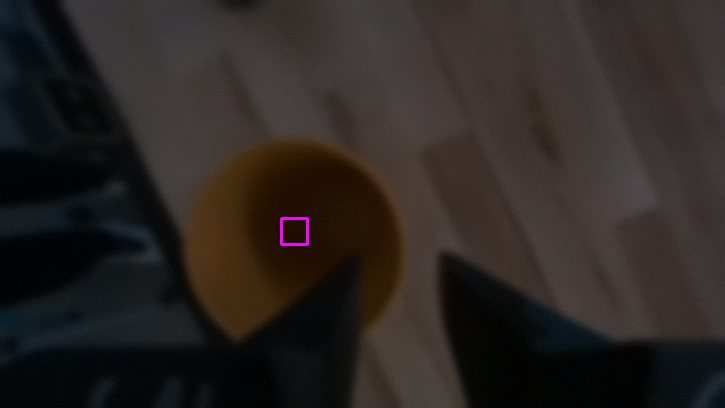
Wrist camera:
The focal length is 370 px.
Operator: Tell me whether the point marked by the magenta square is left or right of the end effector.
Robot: Left.
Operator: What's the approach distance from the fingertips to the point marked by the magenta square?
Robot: 133 millimeters.
